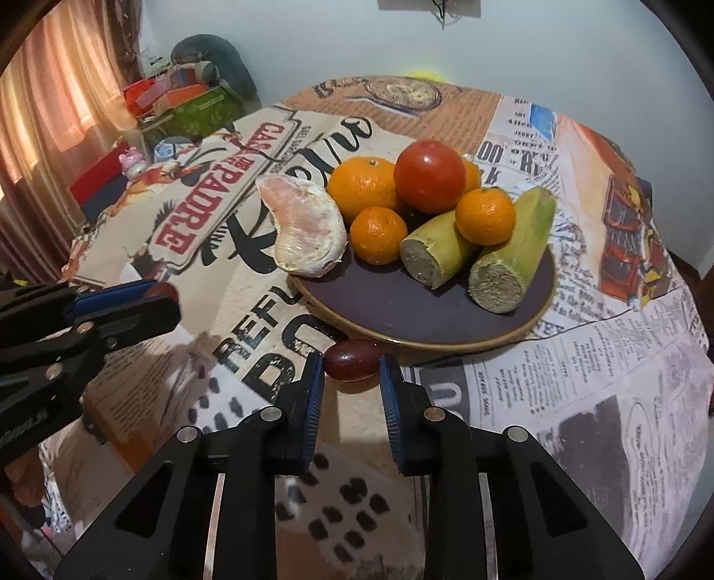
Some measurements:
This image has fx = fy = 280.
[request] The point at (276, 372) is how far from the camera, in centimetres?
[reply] 14.5 centimetres.
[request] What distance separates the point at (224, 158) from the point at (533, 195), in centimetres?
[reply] 32.2 centimetres.
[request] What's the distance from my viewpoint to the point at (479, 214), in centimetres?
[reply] 12.4 centimetres.
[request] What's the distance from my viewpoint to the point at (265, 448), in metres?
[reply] 0.065 metres.
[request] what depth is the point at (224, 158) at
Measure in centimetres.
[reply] 28.1 centimetres.
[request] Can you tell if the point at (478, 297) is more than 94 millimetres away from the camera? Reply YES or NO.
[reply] YES.
